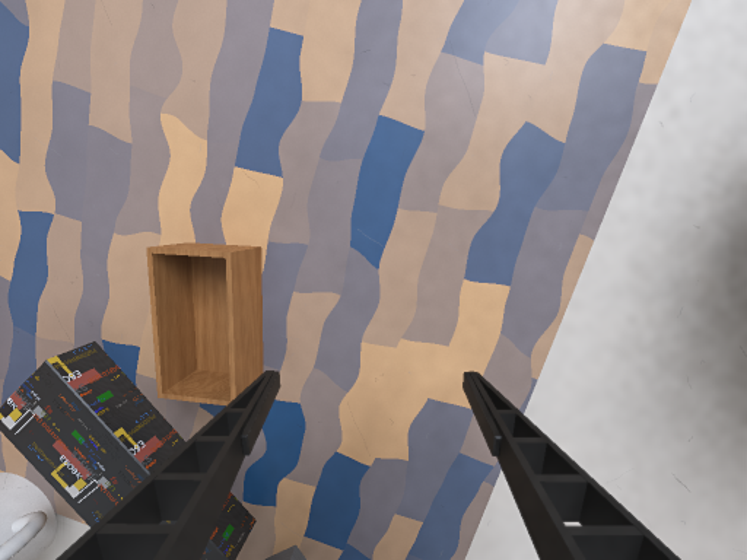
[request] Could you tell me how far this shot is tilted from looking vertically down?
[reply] 13 degrees.
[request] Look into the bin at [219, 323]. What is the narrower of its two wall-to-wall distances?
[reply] 4.1 cm.
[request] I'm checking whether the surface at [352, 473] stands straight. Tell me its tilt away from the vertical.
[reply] 90 degrees.
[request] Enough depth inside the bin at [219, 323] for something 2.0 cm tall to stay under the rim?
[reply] Yep.
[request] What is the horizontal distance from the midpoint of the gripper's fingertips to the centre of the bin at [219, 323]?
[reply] 10.1 cm.
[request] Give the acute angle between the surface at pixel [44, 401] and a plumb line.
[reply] 90 degrees.
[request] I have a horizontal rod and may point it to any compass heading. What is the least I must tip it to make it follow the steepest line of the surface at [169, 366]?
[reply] 90 degrees.
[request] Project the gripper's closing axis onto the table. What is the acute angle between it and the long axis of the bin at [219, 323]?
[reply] 88 degrees.
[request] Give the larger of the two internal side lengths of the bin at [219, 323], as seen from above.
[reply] 7.9 cm.
